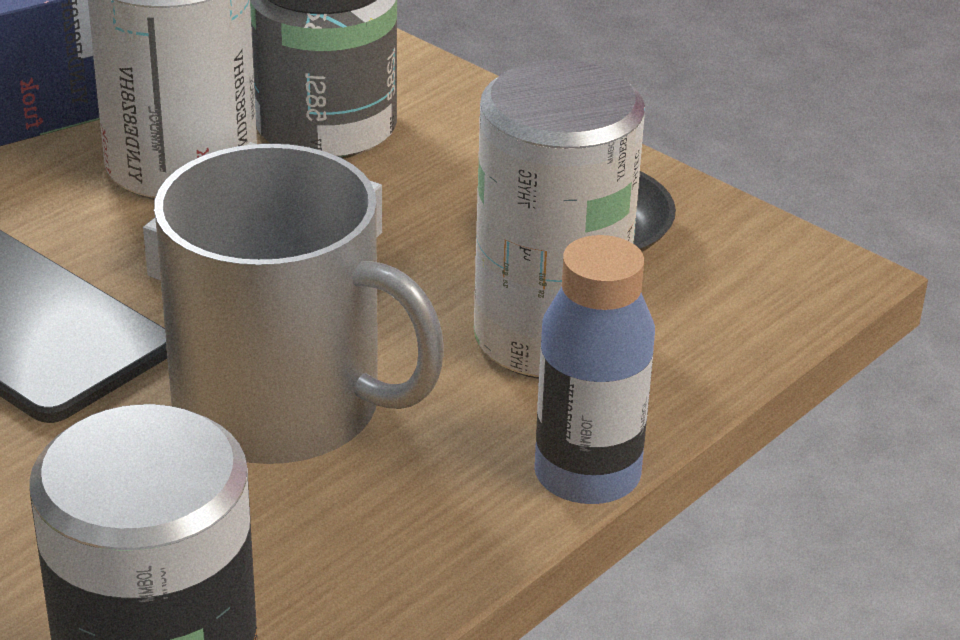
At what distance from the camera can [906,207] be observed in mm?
2355

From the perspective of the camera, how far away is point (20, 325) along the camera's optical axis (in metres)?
0.851

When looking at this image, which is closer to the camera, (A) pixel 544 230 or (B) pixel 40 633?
(B) pixel 40 633

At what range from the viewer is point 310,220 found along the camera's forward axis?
32.32 inches

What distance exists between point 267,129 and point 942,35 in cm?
190.0

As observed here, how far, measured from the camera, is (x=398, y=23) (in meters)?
2.694

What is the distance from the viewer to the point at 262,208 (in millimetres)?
820

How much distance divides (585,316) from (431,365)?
0.226 feet

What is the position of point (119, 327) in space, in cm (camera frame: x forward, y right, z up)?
(85.1, -15.5, -0.3)

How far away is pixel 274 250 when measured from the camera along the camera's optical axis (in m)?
0.833

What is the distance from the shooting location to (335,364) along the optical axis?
77.7 cm

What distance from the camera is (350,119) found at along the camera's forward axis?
96.2 centimetres

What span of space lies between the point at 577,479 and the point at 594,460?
0.040ft

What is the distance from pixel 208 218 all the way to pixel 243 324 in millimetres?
75

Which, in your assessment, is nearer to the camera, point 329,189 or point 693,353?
point 329,189

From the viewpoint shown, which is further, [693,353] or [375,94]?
[375,94]

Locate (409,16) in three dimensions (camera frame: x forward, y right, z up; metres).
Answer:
(2.711, -0.096, 0.414)
